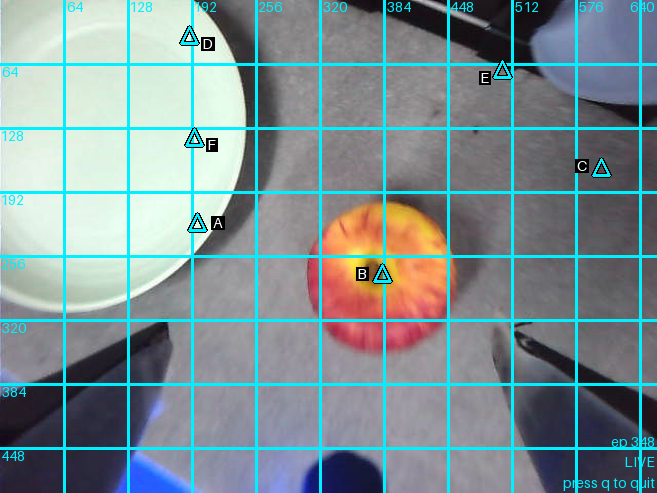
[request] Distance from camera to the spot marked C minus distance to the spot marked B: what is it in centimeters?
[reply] 5.0 centimetres
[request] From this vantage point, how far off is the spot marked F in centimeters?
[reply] 27.6 centimetres
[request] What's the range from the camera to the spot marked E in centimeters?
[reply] 26.5 centimetres
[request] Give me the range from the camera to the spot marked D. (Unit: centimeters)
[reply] 27.3 centimetres
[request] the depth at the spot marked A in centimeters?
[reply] 26.4 centimetres
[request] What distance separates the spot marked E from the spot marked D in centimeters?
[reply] 18.3 centimetres
